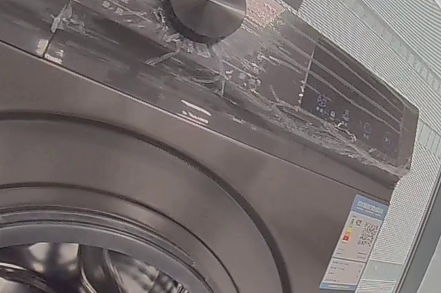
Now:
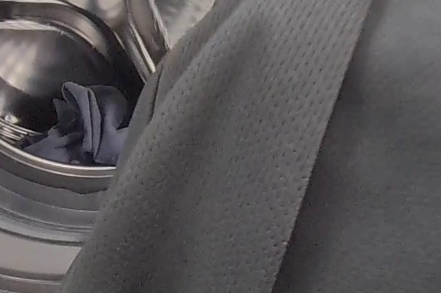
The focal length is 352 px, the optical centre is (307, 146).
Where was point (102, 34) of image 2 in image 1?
[61, 290]
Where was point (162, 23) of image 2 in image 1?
[115, 269]
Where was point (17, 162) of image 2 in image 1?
out of view
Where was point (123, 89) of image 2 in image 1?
out of view
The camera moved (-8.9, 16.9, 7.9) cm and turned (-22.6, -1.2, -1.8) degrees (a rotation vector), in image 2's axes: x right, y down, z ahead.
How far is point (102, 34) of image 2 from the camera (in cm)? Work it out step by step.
Same point in image 1: (61, 290)
Lens distortion: too large to triangulate
Estimated depth: about 42.9 cm
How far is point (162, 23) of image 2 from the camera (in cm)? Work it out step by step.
Same point in image 1: (115, 269)
Lens distortion: too large to triangulate
Estimated depth: about 47.4 cm
